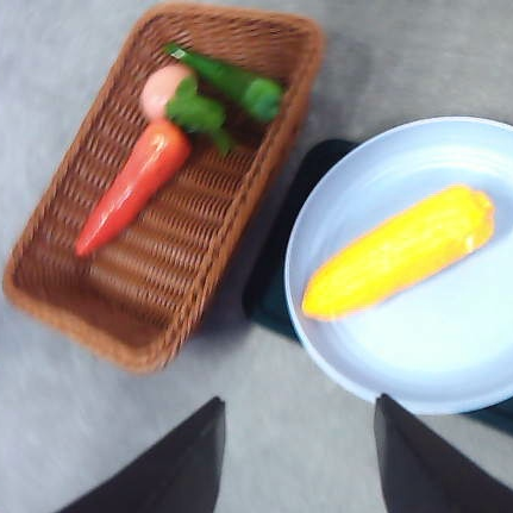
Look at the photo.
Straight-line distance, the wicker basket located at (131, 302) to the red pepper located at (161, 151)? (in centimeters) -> 12.5cm
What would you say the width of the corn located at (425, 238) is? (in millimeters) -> 43mm
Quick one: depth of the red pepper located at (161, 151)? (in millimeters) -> 433mm
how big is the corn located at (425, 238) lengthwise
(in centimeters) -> 13.5cm
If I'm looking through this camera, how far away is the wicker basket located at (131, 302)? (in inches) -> 17.3in
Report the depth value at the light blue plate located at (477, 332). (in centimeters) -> 33.9cm
